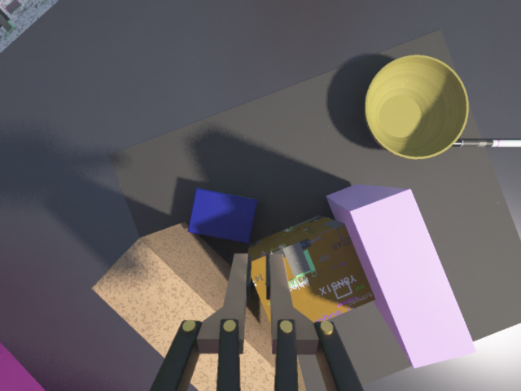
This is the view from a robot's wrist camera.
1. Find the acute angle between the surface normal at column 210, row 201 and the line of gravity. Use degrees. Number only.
0
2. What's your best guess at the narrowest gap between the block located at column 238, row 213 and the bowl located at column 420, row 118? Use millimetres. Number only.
133
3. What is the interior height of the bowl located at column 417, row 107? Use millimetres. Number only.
30
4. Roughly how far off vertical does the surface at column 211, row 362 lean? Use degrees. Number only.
90
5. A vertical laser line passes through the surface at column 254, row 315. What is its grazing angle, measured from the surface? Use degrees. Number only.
0
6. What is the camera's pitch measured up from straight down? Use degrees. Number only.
1
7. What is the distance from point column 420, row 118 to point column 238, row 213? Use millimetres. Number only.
229
